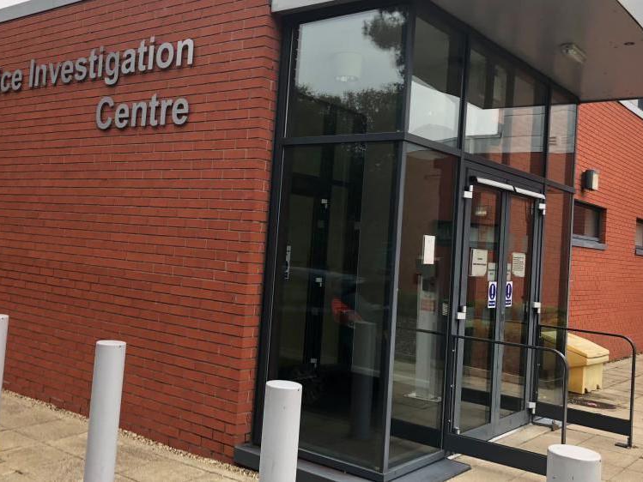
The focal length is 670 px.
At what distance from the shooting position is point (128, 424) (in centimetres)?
553

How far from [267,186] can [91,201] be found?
2.01 m

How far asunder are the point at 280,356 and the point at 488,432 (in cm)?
212

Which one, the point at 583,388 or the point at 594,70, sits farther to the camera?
the point at 583,388

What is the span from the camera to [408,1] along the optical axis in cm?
457

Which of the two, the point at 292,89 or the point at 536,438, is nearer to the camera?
the point at 292,89

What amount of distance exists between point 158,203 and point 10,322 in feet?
8.11

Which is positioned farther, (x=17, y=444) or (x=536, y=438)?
(x=536, y=438)

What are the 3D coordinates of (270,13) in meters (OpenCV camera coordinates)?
(-0.38, -1.70, 4.94)

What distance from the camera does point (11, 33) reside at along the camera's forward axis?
7.05 meters

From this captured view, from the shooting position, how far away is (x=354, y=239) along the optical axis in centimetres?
472

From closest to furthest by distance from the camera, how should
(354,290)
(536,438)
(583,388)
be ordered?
(354,290)
(536,438)
(583,388)

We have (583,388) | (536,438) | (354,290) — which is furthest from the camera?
(583,388)

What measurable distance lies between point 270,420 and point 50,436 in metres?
2.96

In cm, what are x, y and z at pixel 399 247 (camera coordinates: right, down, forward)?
(53, 4, 456)

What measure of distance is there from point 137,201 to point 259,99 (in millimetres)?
1530

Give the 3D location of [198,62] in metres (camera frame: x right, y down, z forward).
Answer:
(-0.99, -1.44, 5.31)

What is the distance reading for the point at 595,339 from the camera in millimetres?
11105

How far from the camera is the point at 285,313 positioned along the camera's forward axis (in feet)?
16.2

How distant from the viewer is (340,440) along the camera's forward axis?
15.5ft

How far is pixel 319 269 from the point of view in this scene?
16.0 ft

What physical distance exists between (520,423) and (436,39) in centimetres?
368

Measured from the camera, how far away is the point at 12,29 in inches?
278
